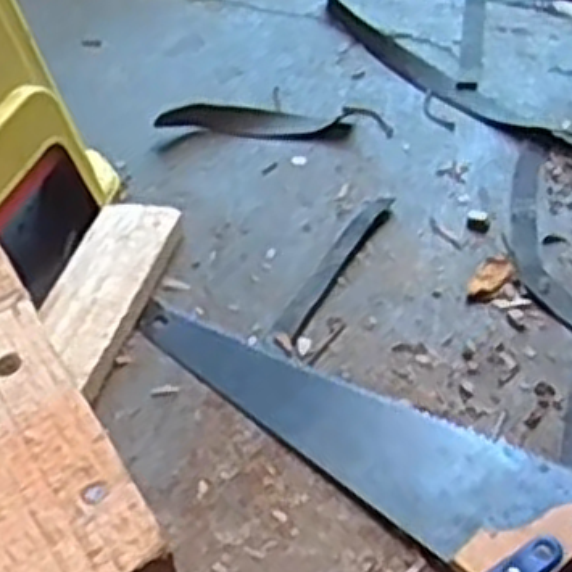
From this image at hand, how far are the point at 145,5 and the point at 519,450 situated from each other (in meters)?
0.71

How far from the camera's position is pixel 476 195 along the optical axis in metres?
0.99

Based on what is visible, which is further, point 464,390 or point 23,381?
point 464,390

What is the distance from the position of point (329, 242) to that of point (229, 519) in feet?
0.90

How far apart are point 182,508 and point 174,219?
0.857 feet

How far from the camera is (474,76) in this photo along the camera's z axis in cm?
110.6

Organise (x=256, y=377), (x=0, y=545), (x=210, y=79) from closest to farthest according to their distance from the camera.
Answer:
(x=0, y=545), (x=256, y=377), (x=210, y=79)

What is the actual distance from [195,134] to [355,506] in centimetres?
44.3

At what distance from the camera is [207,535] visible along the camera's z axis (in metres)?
0.81

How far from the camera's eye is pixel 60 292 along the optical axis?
941mm

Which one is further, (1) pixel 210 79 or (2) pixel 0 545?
(1) pixel 210 79

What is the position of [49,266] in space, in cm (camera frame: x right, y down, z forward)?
(-19.6, -1.8, 94.8)

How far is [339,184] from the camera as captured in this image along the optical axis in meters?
1.03

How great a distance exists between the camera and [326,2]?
119.8 centimetres

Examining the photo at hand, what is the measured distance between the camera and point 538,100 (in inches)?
42.14

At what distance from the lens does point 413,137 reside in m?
1.06

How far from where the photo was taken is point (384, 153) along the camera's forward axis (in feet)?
3.45

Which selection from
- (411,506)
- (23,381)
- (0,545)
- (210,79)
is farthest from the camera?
(210,79)

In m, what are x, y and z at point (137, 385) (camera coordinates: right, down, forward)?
(-0.116, 0.077, 0.906)

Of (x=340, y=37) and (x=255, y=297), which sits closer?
(x=255, y=297)

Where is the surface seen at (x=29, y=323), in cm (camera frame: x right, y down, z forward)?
(-7.3, 1.0, 32.9)

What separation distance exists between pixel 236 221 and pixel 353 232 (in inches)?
4.38

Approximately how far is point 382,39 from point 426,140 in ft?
0.49
